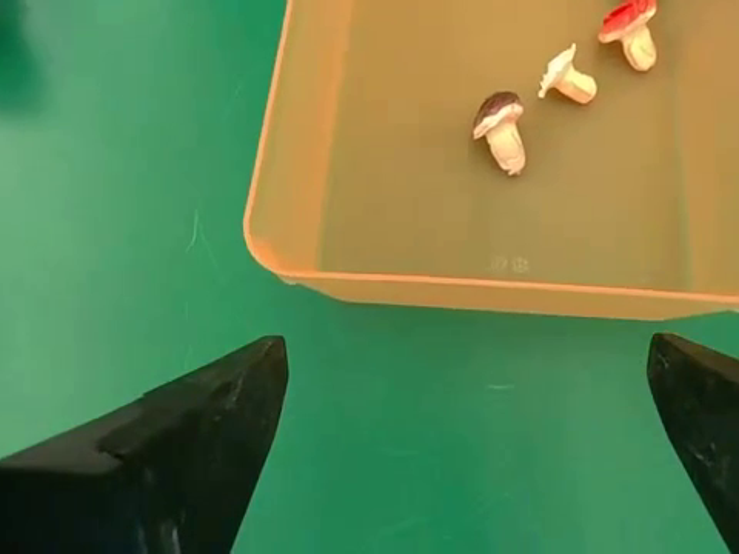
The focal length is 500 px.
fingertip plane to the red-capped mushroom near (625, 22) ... 17.8 centimetres
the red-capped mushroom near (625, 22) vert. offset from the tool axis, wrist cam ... 8.7 centimetres up
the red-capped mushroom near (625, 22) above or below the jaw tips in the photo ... above
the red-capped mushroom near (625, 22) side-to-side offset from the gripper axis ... 9.2 centimetres to the right
